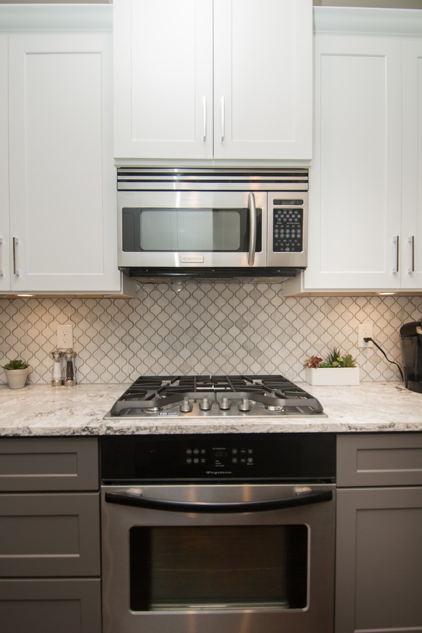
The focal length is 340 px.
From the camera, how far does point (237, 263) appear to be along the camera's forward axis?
4.62 feet

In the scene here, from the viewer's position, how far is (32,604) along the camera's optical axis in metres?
1.14

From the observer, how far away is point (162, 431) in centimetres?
113

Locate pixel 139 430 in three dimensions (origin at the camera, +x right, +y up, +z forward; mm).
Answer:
(-234, -374, 1124)

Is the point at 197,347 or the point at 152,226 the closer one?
the point at 152,226

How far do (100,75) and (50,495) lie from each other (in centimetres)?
161

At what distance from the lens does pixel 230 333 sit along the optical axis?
1790mm

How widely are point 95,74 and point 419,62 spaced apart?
138cm

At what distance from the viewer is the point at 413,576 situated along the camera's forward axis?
3.87 feet

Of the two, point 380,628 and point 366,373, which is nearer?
point 380,628

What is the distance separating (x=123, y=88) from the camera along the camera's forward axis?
1.35 meters

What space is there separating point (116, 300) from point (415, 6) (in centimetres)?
200

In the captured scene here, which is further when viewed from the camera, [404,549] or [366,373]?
[366,373]

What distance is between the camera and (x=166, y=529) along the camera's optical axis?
1.16 metres

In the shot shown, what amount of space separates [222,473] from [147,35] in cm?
167

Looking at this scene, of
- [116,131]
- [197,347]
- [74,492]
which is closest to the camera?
[74,492]

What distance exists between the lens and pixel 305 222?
1424 millimetres

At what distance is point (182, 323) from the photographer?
1781mm

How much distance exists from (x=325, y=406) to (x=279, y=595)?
2.14 ft

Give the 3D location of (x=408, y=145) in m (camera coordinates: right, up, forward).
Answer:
(0.85, 0.74, 1.48)

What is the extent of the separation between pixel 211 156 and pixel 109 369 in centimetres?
113

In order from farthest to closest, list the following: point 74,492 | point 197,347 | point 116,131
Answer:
1. point 197,347
2. point 116,131
3. point 74,492

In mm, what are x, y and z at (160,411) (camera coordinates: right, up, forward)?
(-182, -342, 1229)
